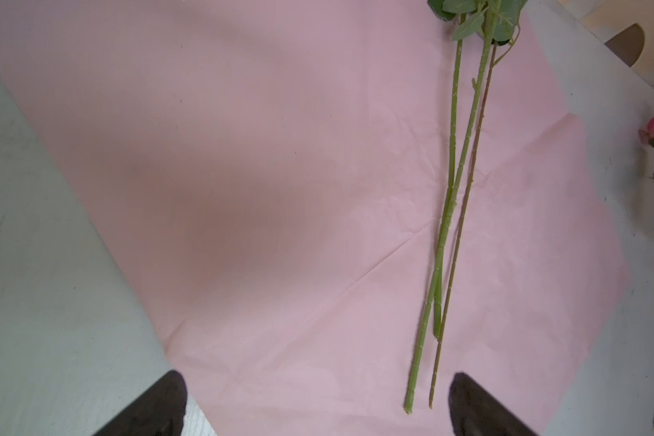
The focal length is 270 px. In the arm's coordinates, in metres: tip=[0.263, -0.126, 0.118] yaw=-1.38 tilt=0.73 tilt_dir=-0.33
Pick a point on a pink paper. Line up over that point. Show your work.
Pink paper: at (243, 131)
Spot straight below the gripper: (254, 336)
Error right in the picture ≈ -0.013 m
Error up in the picture ≈ 0.143 m
Picture right, in the arm's axes = (cos(yaw), sin(yaw)) = (cos(-1.38), sin(-1.38)) = (0.190, -0.982)
Picture up, in the arm's axes = (-sin(yaw), cos(yaw)) = (0.982, 0.190)
Move = error right × picture right + error up × picture up = -0.013 × (0.190, -0.982) + 0.143 × (0.982, 0.190) = (0.138, 0.040) m
Goal = tip + move = (0.263, -0.126) + (0.138, 0.040) = (0.401, -0.086) m
Length of the move = √(0.138² + 0.040²) = 0.144 m
Lined up before moving (within 0.02 m)? 0.144 ≥ 0.02, so no
